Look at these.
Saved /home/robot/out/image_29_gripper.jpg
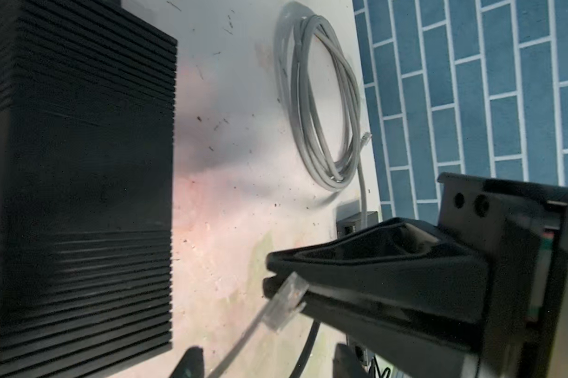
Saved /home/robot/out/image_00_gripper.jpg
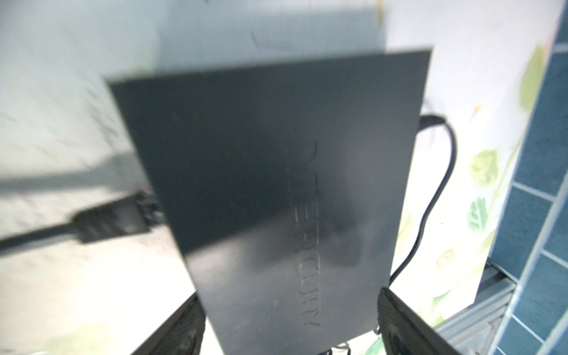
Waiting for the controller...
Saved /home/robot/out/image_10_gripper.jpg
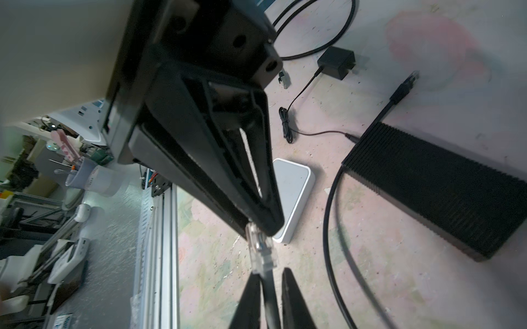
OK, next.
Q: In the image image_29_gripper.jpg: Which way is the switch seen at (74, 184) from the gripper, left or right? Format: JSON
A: {"answer": "left"}
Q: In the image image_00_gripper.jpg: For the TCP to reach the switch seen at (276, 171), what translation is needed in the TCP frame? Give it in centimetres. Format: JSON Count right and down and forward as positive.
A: {"right_cm": -0.3, "down_cm": -5.9, "forward_cm": 0.6}
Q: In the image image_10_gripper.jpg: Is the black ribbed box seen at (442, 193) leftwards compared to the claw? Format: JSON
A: {"answer": false}
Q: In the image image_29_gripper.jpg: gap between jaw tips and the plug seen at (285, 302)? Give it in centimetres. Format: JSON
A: {"answer_cm": 2.4}
